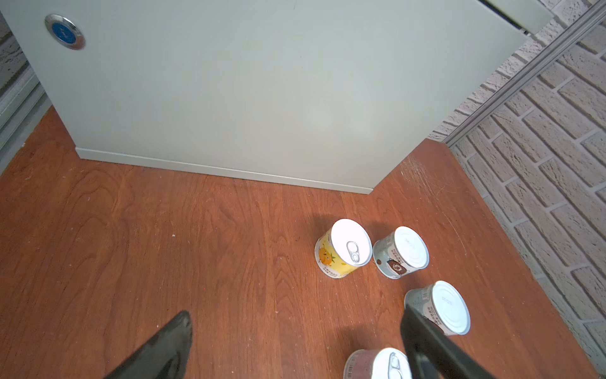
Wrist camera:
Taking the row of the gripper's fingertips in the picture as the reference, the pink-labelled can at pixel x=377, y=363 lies below it.
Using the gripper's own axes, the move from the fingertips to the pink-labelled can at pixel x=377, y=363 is 0.099 m to the right, 0.196 m down and 0.084 m forward.
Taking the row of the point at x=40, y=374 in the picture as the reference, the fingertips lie above it.
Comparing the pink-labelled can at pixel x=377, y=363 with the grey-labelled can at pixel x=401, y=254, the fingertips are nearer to the pink-labelled can.
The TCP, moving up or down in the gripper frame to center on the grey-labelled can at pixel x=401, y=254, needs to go 0.158 m down.
